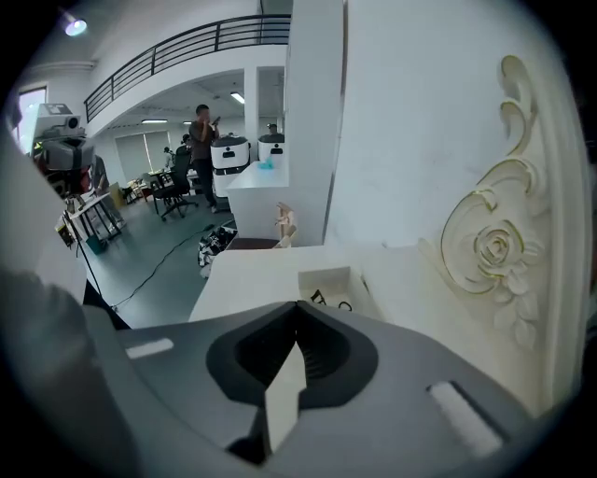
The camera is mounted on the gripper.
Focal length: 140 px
[request] Farther one, the spot at (255,246) or the spot at (229,177)? Tell me briefly.
[reply] I think the spot at (229,177).
[request] how far away is the spot at (289,224) from the camera in this shot
Tell me briefly.
[reply] Close to 69.6 centimetres.
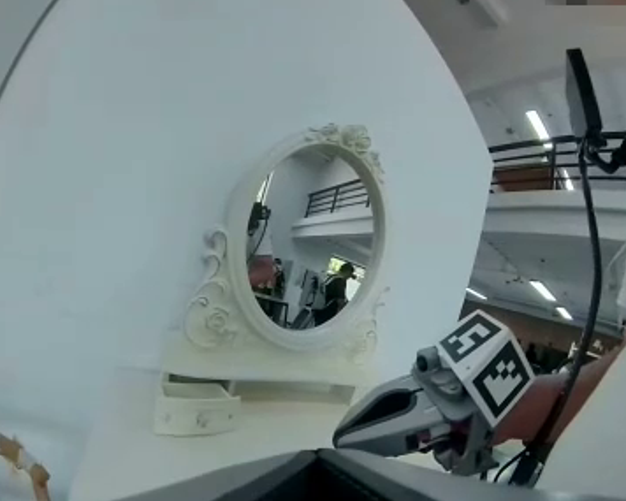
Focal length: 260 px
[request] Farther one, the spot at (445,127) or the spot at (152,422)? Tell me briefly.
[reply] I think the spot at (445,127).
[request] how far away is the spot at (419,208) from the camera in this shot
Tell me briefly.
[reply] Close to 115.8 centimetres.
